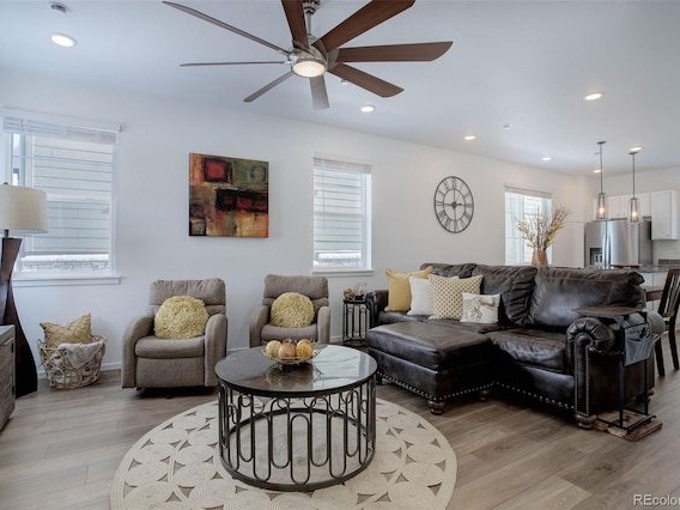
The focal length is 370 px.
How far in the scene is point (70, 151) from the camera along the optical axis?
3.38 metres

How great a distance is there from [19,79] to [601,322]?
4.99m

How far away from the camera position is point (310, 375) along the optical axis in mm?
1959

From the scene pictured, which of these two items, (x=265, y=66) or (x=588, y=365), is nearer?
(x=588, y=365)

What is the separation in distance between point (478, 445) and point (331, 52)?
246cm

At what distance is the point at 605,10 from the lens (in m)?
2.45

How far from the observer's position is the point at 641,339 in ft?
8.41

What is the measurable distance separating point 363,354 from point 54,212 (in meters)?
3.13

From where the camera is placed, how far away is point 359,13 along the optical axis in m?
1.78

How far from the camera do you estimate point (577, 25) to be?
261 centimetres

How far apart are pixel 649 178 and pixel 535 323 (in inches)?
237

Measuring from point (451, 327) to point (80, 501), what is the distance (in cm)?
278

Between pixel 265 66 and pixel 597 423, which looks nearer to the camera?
pixel 597 423

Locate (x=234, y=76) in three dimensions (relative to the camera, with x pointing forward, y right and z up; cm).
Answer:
(326, -95, 160)

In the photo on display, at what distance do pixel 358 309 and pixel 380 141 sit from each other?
230 centimetres

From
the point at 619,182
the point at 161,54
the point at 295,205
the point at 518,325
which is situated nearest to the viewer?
the point at 161,54

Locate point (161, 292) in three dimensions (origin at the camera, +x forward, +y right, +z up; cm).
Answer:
(337, -167, -35)

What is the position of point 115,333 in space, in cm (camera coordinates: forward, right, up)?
(350, -218, -76)

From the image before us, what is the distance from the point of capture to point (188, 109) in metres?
3.82

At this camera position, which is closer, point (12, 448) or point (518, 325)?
point (12, 448)

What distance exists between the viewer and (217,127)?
13.0 feet

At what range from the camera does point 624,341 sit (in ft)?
7.98

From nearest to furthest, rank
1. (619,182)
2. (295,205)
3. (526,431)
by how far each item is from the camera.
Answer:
1. (526,431)
2. (295,205)
3. (619,182)
